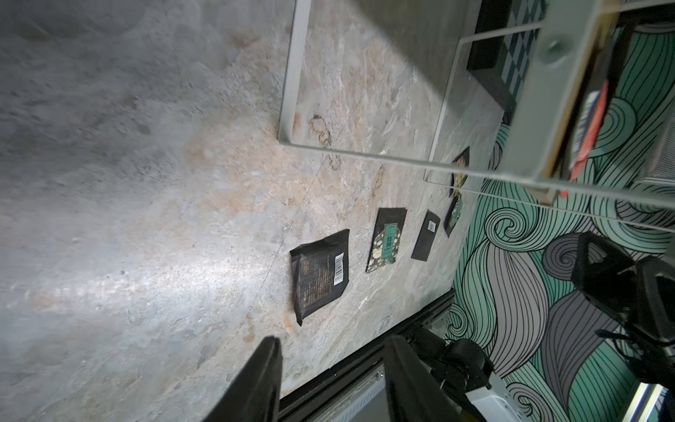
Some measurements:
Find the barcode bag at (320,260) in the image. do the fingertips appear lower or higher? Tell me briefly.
The fingertips are lower in the image.
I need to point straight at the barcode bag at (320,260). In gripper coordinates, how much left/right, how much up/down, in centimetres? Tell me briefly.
The gripper should go 1.4 cm left and 6.1 cm down.
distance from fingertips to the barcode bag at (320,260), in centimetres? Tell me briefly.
15.0 cm away.
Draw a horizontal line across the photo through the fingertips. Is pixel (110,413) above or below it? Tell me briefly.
Pixel (110,413) appears below the fingertips in the photo.
